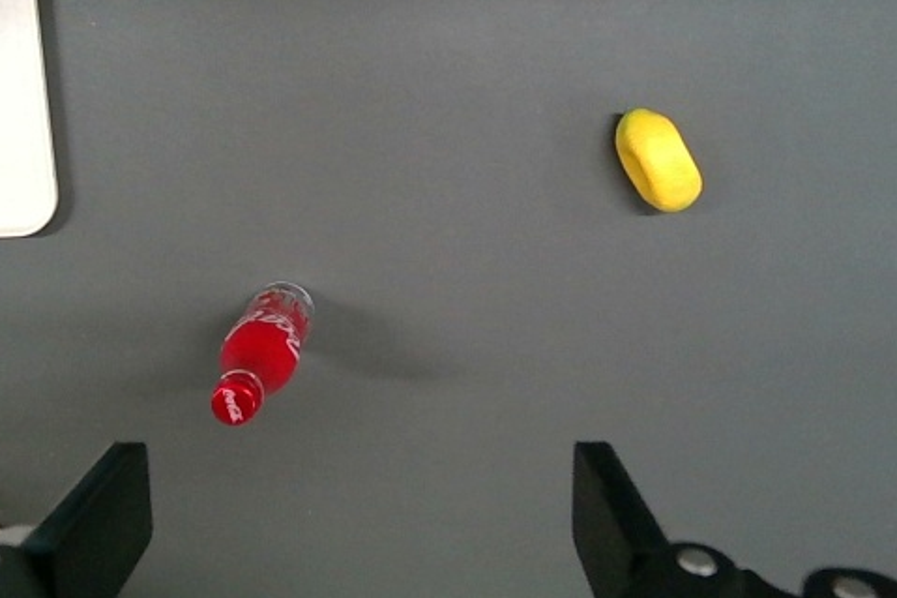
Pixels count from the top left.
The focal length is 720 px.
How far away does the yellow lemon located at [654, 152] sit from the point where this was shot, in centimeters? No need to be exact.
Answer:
about 54 cm
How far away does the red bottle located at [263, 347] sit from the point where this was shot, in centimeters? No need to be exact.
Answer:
about 48 cm
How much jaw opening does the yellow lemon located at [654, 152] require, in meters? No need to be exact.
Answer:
about 0.05 m
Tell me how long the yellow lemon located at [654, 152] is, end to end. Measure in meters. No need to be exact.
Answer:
about 0.09 m
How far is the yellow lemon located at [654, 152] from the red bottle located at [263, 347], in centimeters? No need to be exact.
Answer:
about 32 cm
